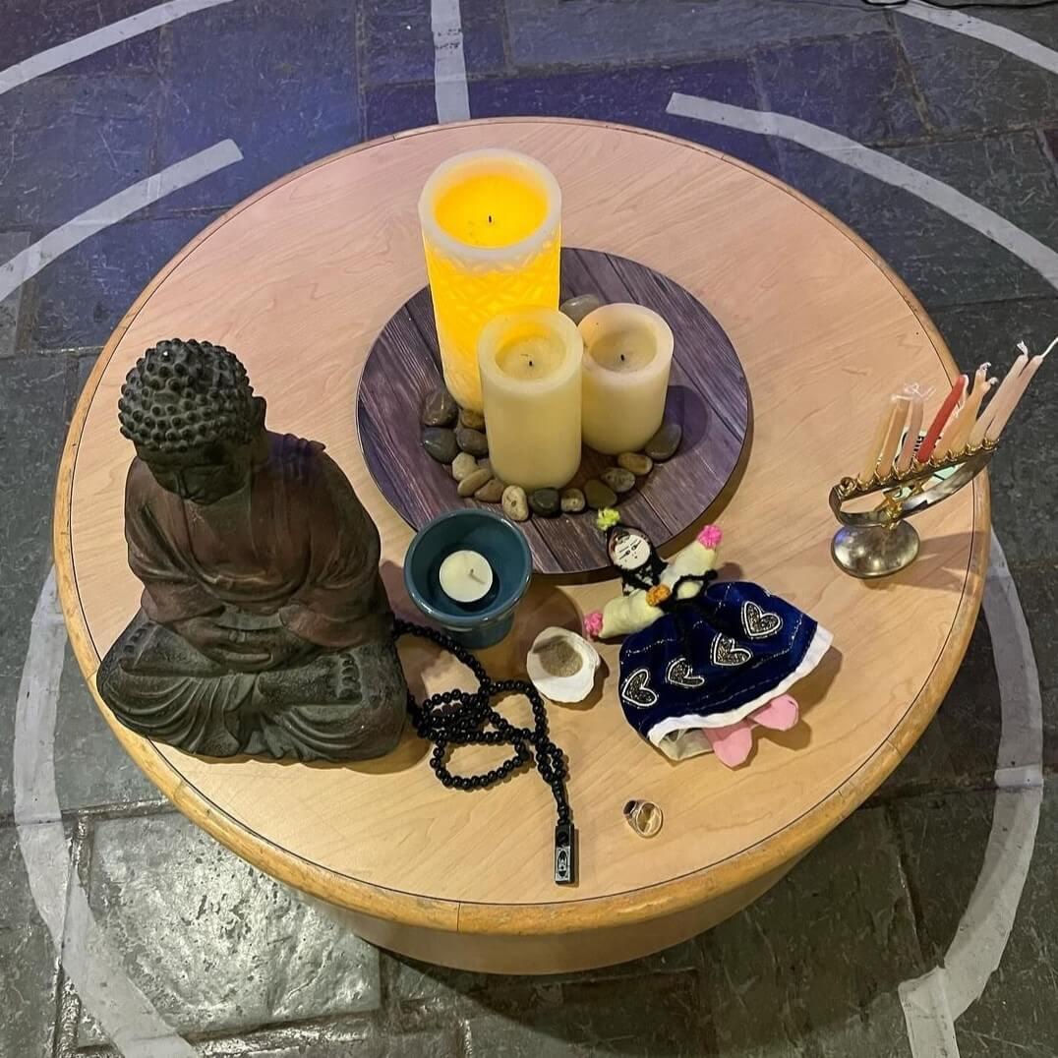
Weighing the spot at pixel (288, 301) against the small fabric doll for camera distance, the nearer is the small fabric doll.
The depth of the buddha statue is 4 ft.
The black prayer bead necklace has a depth from the camera of 4 ft.
As the crow flies, the white candle at (531, 395) to the spot at pixel (828, 591) is 1 ft.
The white candle at (531, 395) sits 4 ft from the camera.
Going straight from the buddha statue at (247, 579) to the dark wood plate at (652, 499) covers 1 ft.
Along the camera's viewing axis, the dark wood plate is 4 ft out.
The depth of the spot at pixel (630, 616) is 4 ft.
